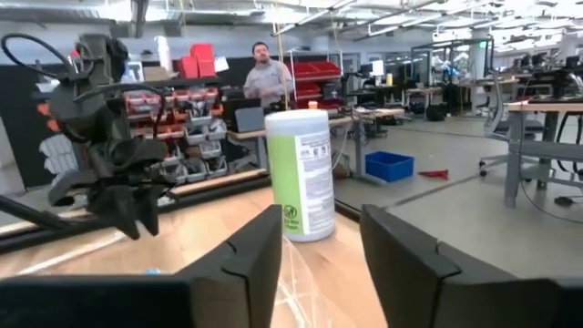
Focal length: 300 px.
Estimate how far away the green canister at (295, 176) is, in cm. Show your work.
Physical size ≈ 9.9 cm
Edge pixels: (271, 179), (331, 173)
Size in the image = √((331 − 271)² + (179 − 173)²) = 60 px
Depth = focal length × physical size / size in the image = 300 × 9.9 / 60 = 49.5 cm
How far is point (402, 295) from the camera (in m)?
0.075
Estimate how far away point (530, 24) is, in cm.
506.5
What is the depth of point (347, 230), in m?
0.521
